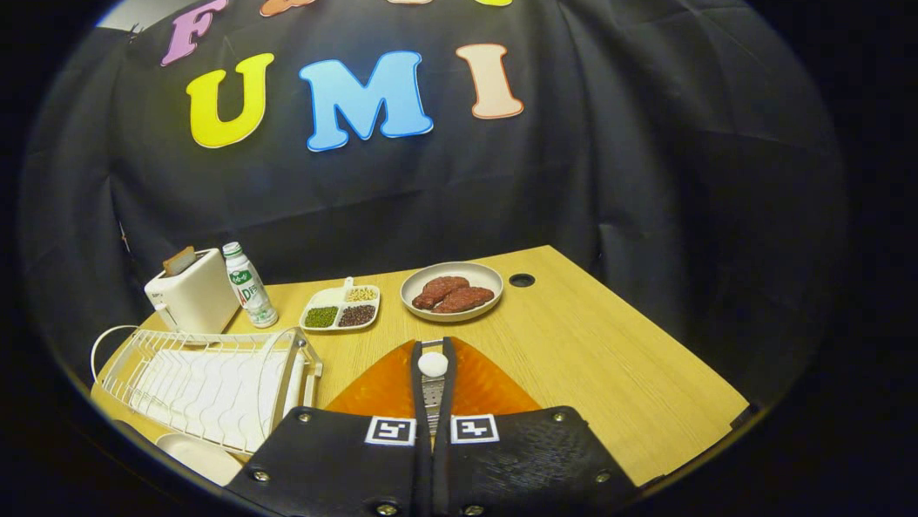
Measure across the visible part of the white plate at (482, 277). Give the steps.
Physical size: about 19.1 cm
Edges: (401, 292), (502, 292)
Size in pixels = 502 - 401 = 101 px
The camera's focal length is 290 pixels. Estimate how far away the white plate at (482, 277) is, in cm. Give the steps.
Depth = focal length * physical size / size in pixels = 290 * 19.1 / 101 = 54.8 cm
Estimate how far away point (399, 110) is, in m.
0.753
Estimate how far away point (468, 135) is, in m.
0.808
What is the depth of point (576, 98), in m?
0.809
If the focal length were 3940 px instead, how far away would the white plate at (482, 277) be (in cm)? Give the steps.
Depth = focal length * physical size / size in pixels = 3940 * 19.1 / 101 = 745.1 cm
